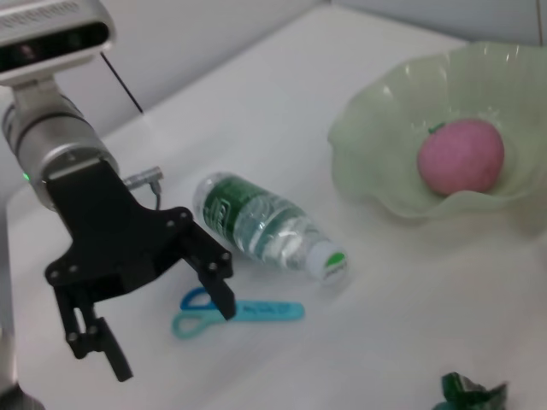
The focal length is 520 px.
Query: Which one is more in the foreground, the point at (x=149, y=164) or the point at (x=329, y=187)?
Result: The point at (x=329, y=187).
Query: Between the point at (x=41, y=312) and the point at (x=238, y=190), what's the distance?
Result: ~261mm.
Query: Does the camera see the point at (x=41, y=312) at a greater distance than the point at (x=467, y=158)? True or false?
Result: True.
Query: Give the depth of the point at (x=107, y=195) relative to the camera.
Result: ~339mm.
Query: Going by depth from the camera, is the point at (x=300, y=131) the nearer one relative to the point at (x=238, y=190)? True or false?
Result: False.
